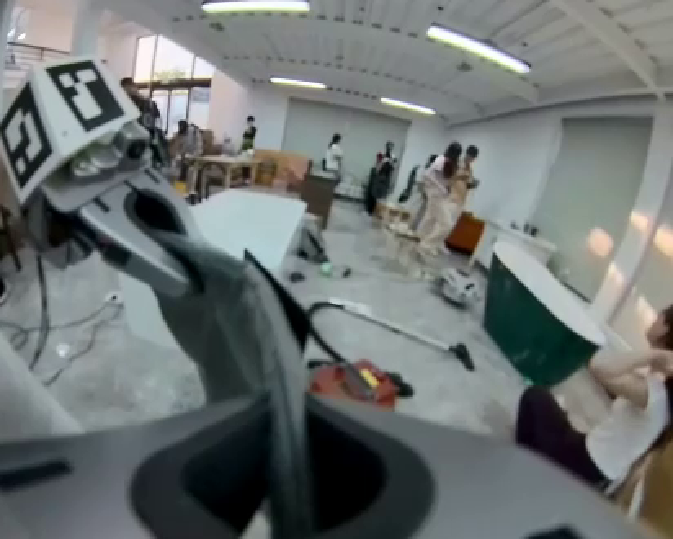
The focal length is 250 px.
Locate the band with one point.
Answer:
(247, 338)

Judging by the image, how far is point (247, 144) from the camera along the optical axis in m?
4.217

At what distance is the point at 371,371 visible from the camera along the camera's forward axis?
0.761 meters

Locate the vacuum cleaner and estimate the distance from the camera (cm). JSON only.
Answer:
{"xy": [355, 383], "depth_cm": 67.3}

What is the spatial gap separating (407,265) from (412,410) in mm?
2108

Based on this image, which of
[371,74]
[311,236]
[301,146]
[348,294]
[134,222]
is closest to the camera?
[134,222]

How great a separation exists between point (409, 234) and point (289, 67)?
15.292 ft

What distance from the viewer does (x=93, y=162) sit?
0.107m

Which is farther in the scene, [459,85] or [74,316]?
[459,85]

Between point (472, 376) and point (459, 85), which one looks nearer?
point (472, 376)

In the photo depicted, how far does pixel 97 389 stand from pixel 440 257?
165.02 inches

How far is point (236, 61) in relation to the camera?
4080mm

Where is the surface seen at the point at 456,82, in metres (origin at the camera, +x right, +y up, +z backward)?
(2.225, 3.221, -3.624)

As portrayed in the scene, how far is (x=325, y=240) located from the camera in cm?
321.3

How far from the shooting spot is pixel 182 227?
0.576 feet

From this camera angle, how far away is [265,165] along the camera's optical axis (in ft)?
21.082

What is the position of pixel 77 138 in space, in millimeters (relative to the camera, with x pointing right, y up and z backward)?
(-149, 82, -86)

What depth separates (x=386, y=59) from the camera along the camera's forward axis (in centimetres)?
347.5

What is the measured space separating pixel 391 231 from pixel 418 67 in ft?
10.336
